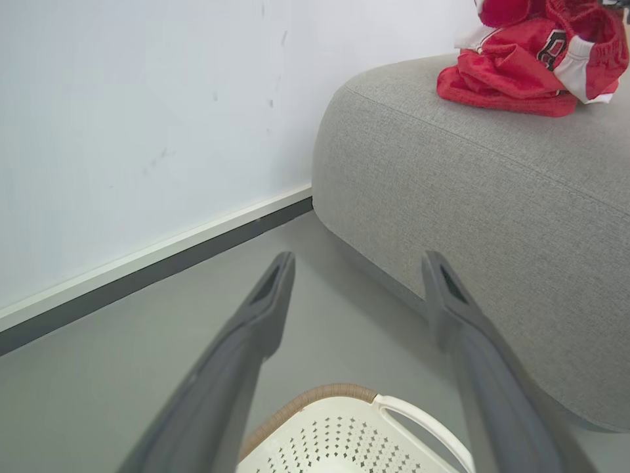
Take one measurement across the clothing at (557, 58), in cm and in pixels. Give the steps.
Physical size: about 15.4 cm
Endpoints: (459, 58), (629, 58)
Size in the image = 629 - 459 = 170 px
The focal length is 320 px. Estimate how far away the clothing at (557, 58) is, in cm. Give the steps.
Distance = focal length * physical size / size in the image = 320 * 15.4 / 170 = 29.0 cm
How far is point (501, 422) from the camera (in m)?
0.064
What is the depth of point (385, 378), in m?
0.468
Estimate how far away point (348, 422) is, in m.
0.326
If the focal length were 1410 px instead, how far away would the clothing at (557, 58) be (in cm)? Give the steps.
Distance = focal length * physical size / size in the image = 1410 * 15.4 / 170 = 127.7 cm
